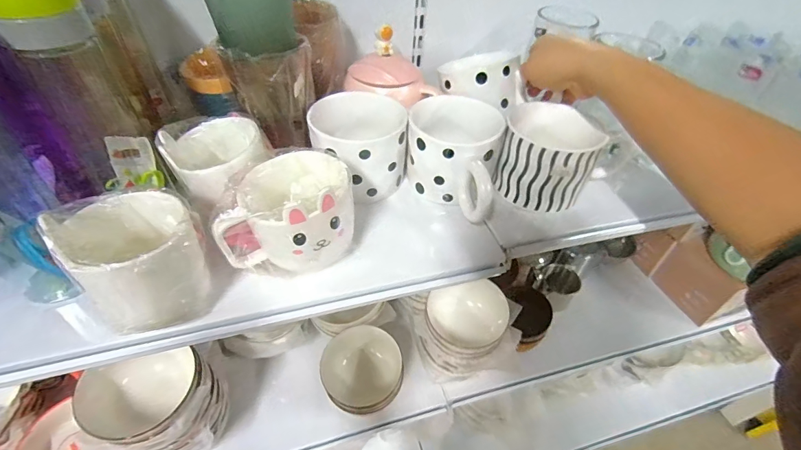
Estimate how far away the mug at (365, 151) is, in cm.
41.0
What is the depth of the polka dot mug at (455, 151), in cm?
40.2
